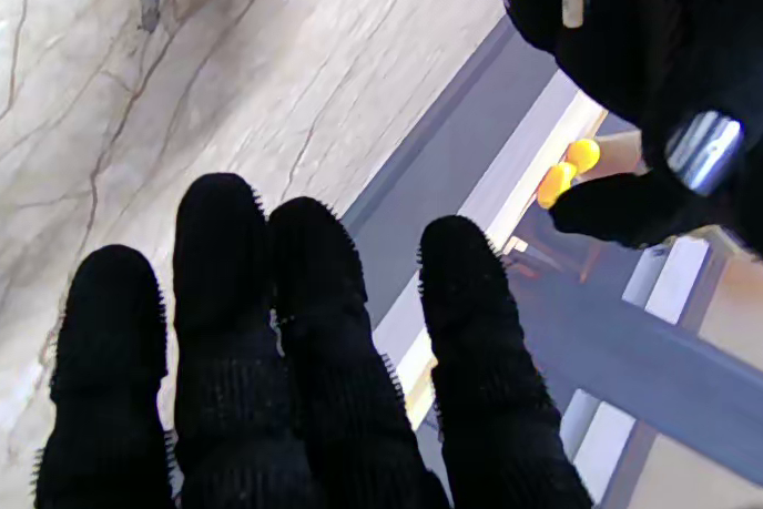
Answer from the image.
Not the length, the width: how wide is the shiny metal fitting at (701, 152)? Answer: About 0.5 in
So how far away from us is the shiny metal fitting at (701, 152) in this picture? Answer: About 5.0 in
